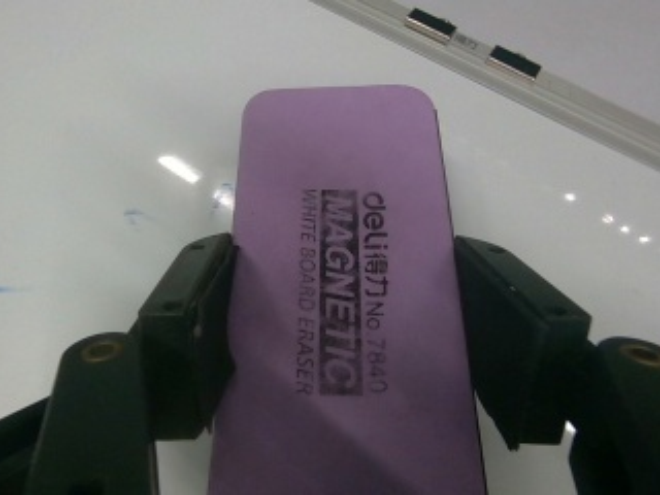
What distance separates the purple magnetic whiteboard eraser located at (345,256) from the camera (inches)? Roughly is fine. around 3 in
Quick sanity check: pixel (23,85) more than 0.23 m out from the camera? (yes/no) no
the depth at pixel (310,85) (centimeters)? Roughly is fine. around 16 cm
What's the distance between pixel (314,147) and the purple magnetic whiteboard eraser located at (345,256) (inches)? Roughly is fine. around 1 in
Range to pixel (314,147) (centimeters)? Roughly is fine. around 10 cm
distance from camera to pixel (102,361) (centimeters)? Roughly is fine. around 6 cm
